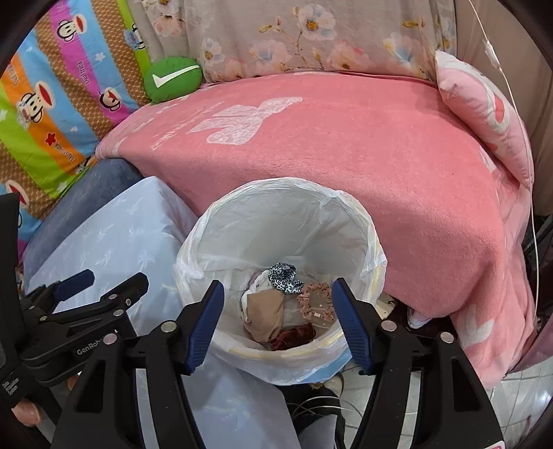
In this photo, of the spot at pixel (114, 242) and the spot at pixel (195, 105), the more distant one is the spot at pixel (195, 105).
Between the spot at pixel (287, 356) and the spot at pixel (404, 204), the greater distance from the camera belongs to the spot at pixel (404, 204).
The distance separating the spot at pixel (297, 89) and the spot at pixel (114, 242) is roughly sixty-two centimetres.
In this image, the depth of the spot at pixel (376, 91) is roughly forty-six centimetres.
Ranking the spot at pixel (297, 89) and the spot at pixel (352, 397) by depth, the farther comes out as the spot at pixel (352, 397).
